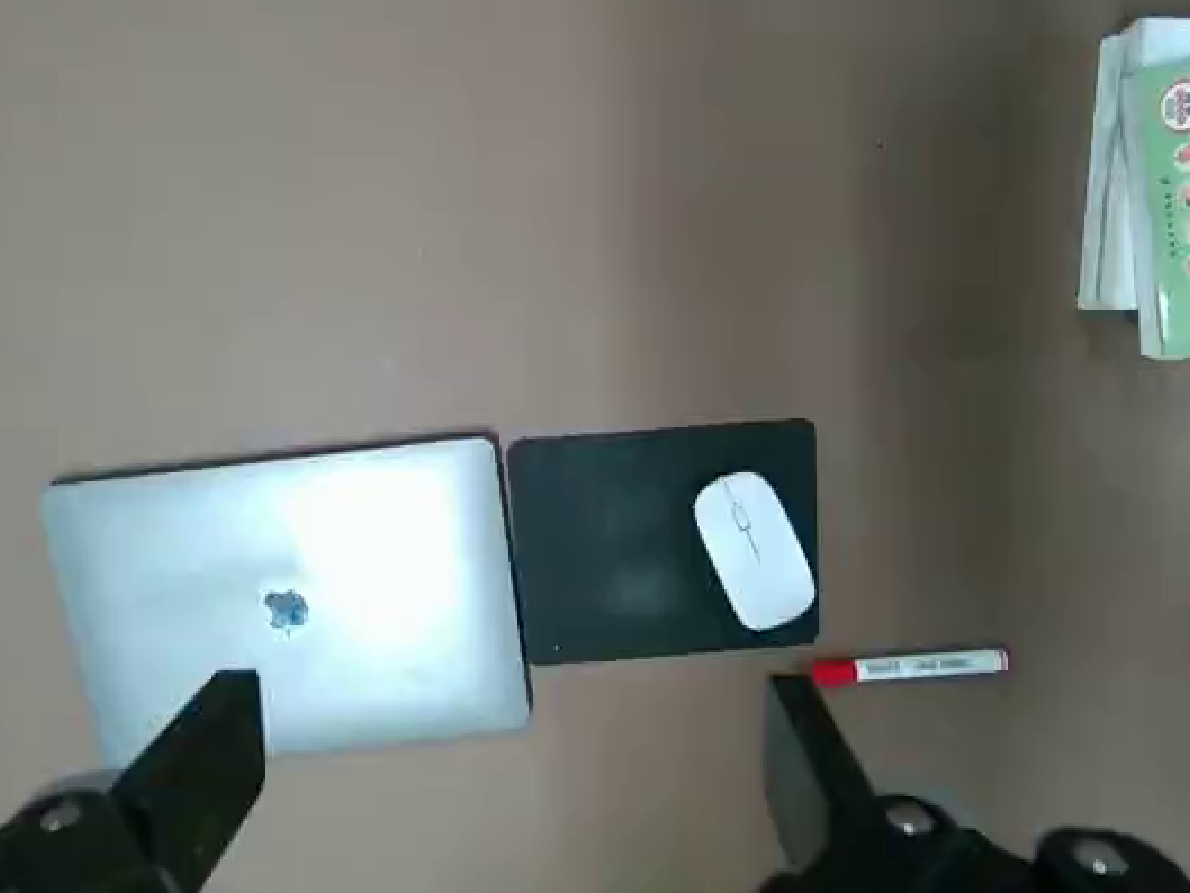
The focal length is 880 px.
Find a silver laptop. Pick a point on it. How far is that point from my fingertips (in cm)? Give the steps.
Where the fingertips would meet: pixel (520, 687), depth ≈ 15.6 cm
Silver laptop: pixel (349, 572), depth ≈ 59.0 cm
Forward = object depth − fingertip depth = 59.0 − 15.6 = 43.4 cm
Right of the fingertips ≈ -13.8 cm
Down from the fingertips ≈ 6.3 cm
Total distance = √(forward² + right² + down²) = √(43.4² + (-13.8)² + 6.3²) = 46.0 cm
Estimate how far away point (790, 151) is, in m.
0.557
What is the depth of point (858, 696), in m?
0.624
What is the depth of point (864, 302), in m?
0.575
